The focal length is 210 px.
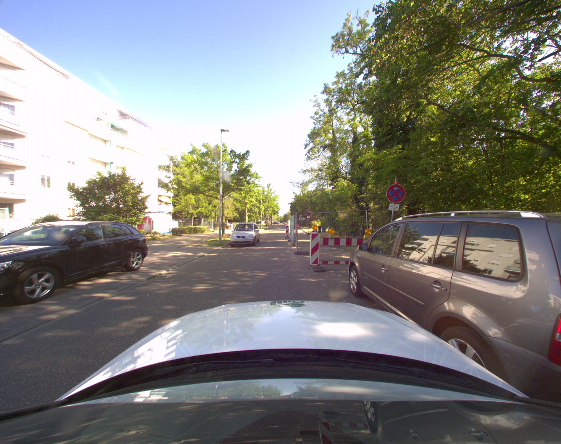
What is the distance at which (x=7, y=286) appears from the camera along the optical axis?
3795 millimetres

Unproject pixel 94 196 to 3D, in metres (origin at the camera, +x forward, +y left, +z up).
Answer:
(13.68, 12.37, 1.56)

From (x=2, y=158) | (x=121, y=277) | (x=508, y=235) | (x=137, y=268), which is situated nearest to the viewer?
(x=508, y=235)

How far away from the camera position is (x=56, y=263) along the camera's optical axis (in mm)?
4602

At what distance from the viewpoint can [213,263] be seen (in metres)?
8.22

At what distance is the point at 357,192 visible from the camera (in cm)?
1529

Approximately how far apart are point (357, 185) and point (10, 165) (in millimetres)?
28156

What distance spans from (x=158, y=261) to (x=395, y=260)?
8688mm

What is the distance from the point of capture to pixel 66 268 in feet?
15.8

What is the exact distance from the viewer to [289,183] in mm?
24970

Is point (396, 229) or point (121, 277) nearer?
point (396, 229)

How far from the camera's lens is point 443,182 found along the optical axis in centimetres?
624

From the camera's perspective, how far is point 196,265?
7968 millimetres

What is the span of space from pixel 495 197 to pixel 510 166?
1202mm

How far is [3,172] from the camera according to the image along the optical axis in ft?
56.3

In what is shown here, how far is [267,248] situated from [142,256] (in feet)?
21.4

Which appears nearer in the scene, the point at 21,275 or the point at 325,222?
the point at 21,275

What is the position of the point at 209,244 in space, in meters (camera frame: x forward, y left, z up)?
(14.64, 5.23, -1.66)

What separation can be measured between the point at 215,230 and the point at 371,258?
1300 inches

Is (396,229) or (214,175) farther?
(214,175)

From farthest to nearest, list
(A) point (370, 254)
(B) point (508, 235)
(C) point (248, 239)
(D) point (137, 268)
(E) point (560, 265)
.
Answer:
1. (C) point (248, 239)
2. (D) point (137, 268)
3. (A) point (370, 254)
4. (B) point (508, 235)
5. (E) point (560, 265)

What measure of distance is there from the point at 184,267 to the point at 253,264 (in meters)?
2.47

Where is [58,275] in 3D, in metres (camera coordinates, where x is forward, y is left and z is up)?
(4.58, 4.93, -1.18)
